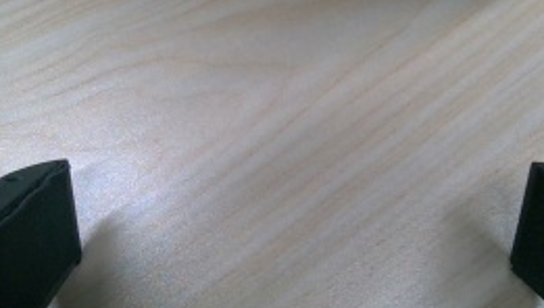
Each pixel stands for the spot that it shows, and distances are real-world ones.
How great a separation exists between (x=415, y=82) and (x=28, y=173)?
0.095 metres

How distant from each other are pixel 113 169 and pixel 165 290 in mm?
32

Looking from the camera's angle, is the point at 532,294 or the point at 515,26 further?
the point at 515,26

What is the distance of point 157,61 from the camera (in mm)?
123

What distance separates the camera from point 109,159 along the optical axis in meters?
0.110

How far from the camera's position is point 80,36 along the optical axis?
0.126 metres

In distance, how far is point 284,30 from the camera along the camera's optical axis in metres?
0.128

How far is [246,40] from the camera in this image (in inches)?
4.98

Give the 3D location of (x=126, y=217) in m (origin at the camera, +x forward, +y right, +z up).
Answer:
(0.104, -0.034, -0.015)

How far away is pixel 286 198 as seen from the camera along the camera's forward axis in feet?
0.350

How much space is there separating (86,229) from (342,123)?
0.067 m

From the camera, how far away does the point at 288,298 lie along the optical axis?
0.097 metres

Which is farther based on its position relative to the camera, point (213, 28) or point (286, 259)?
point (213, 28)

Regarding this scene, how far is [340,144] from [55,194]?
0.066 meters

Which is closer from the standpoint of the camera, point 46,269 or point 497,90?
point 46,269

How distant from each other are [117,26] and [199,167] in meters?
0.051

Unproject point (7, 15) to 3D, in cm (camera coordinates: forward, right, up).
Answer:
(12.8, -7.7, 4.0)

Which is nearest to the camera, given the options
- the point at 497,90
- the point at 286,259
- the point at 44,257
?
the point at 44,257

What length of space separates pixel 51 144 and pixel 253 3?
0.068 meters

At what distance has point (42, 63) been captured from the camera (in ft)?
0.399

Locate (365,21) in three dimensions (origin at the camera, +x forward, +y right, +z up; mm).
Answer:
(130, 27, 38)

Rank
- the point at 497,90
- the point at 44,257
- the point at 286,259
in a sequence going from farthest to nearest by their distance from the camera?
the point at 497,90
the point at 286,259
the point at 44,257

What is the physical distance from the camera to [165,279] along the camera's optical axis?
98 mm
